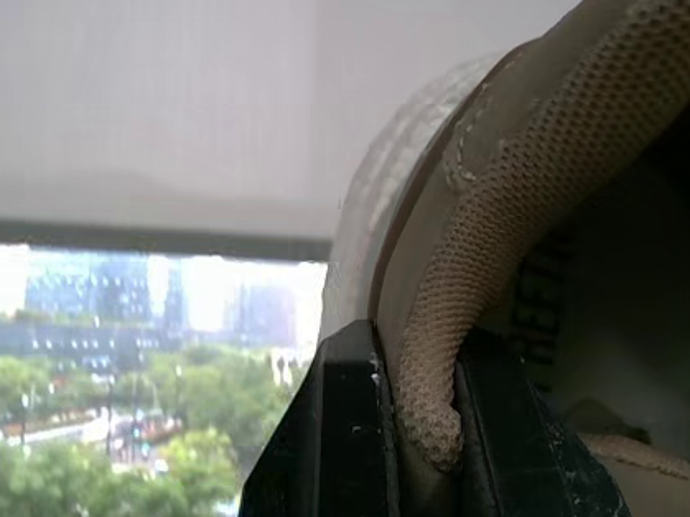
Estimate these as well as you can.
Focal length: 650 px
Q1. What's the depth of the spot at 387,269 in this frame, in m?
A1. 0.086 metres

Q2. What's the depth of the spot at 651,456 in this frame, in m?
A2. 0.088 metres

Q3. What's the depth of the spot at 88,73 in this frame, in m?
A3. 0.790 metres

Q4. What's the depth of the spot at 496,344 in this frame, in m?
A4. 0.083 metres

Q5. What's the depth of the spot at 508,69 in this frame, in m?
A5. 0.074 metres

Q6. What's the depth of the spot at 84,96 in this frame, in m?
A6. 0.785 metres

